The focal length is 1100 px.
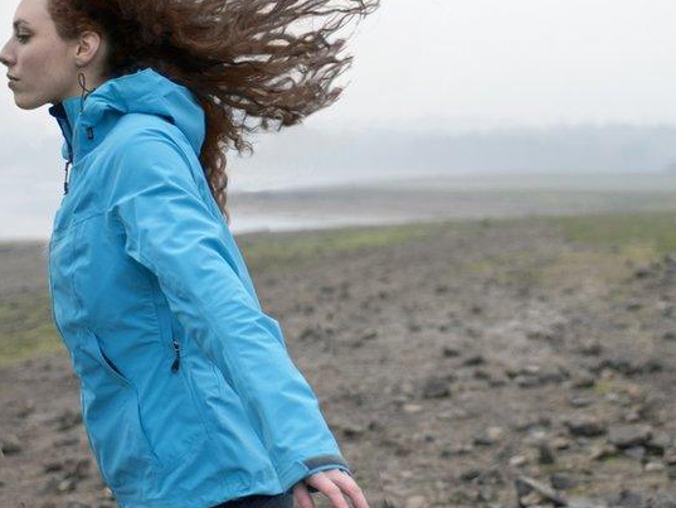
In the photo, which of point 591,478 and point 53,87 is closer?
point 53,87

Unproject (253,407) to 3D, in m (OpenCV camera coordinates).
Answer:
(-0.17, 0.31, 2.24)

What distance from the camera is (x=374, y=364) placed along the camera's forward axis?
10.6 m

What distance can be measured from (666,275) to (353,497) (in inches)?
587

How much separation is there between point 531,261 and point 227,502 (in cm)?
1679

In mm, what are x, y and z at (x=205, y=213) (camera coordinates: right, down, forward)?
(-298, -91, 2463)

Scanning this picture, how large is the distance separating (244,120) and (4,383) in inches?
302

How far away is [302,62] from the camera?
129 inches

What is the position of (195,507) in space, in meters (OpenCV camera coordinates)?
(-0.32, 0.57, 2.49)

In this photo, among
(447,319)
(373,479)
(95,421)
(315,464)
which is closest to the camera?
(315,464)

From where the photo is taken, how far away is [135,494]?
2.60 metres

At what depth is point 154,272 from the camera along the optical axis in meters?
2.39

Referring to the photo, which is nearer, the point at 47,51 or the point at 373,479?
the point at 47,51

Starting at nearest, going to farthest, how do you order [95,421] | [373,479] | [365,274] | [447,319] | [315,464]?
[315,464] → [95,421] → [373,479] → [447,319] → [365,274]

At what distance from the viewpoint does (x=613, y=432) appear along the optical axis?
7298 mm

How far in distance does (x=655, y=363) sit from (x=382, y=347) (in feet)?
9.77

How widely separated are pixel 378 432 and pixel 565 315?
5.54m

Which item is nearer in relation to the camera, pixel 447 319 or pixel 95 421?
pixel 95 421

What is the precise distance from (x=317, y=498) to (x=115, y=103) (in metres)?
3.74

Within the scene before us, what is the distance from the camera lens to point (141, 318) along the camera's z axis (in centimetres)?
250

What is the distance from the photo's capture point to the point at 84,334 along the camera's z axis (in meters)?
2.56

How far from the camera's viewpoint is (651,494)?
612cm

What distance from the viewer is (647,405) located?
820 cm
